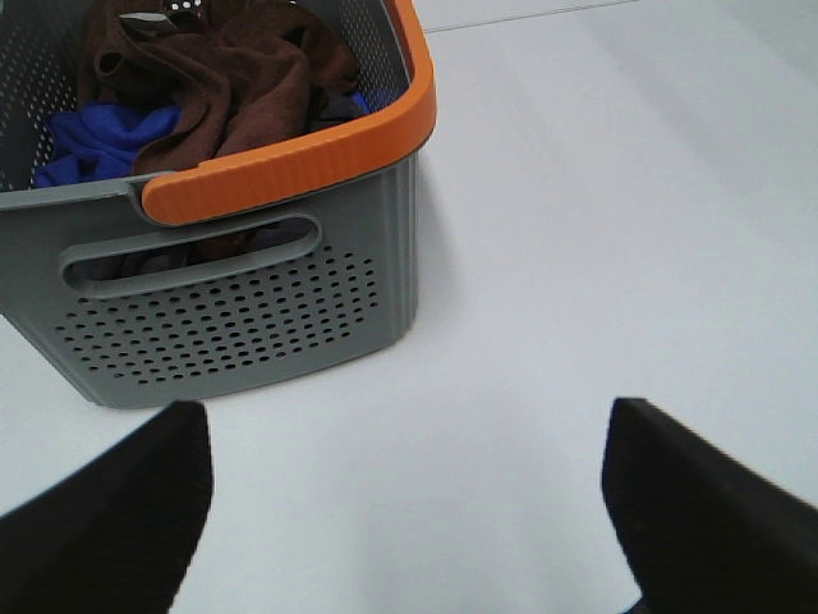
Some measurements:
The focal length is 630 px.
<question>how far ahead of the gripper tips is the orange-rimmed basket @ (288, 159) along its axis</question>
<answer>Around 16.9 cm to go.</answer>
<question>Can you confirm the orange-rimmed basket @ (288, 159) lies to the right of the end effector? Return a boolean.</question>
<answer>False</answer>
